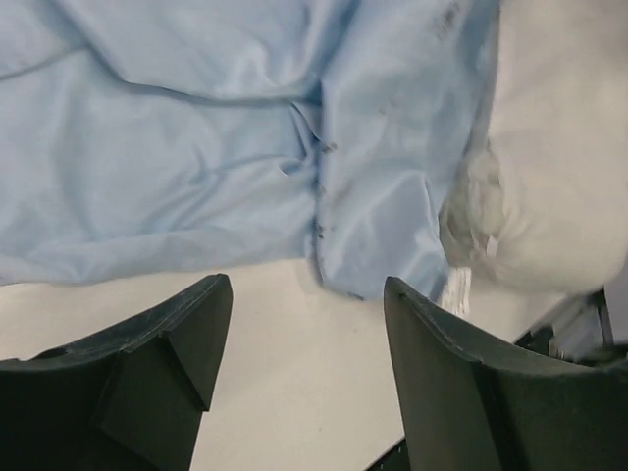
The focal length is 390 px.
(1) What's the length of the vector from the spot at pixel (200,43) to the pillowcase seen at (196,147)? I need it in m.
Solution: 0.087 metres.
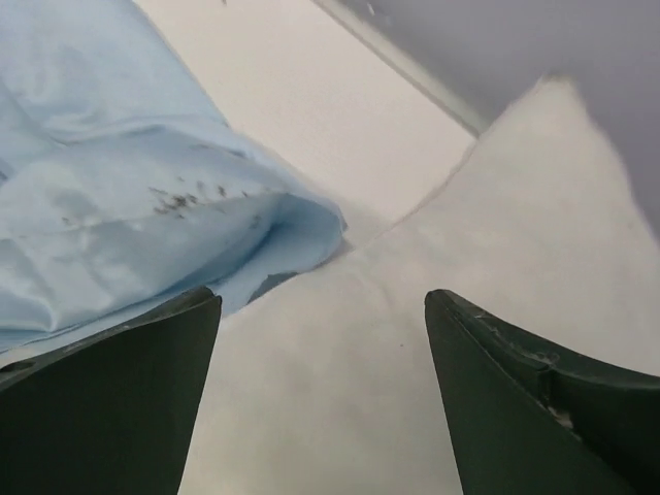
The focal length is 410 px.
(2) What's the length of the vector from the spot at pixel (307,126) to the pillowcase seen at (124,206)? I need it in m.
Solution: 0.205 metres.
